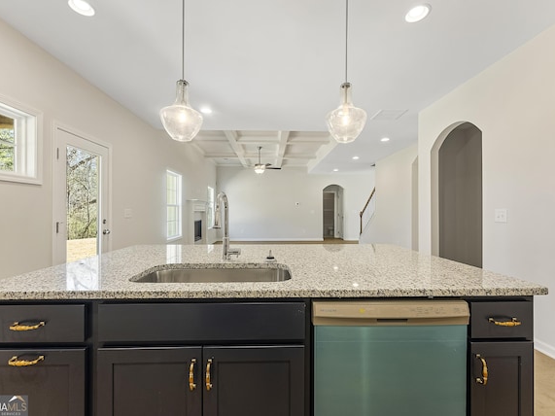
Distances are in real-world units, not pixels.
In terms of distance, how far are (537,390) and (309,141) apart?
16.6 ft

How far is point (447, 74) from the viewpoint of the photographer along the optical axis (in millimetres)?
2640

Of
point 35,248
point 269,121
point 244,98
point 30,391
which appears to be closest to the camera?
point 30,391

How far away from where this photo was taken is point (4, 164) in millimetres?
2011

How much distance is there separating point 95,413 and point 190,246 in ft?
3.93

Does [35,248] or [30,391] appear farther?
[35,248]

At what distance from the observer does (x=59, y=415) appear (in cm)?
93

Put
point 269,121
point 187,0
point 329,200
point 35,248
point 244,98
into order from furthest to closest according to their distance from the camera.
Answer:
point 329,200
point 269,121
point 244,98
point 35,248
point 187,0

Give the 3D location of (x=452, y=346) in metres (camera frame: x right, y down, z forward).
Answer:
(0.67, 0.53, 0.97)

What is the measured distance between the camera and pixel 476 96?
2.67m

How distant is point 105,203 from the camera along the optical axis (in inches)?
126

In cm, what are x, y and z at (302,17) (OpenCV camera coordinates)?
(18, -139, 186)

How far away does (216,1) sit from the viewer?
5.72ft

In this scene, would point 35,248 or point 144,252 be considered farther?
point 35,248

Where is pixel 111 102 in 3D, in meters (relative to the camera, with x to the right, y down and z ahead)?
(-2.15, -1.36, 3.30)

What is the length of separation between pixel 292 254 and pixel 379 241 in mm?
5823

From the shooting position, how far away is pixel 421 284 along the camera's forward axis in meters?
1.02

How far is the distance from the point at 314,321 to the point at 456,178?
4.24m

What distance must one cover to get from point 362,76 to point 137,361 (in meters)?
2.96

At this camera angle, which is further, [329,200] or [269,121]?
[329,200]

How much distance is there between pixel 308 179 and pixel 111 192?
710cm

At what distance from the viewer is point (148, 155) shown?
4269 millimetres

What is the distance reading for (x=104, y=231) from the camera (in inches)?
125
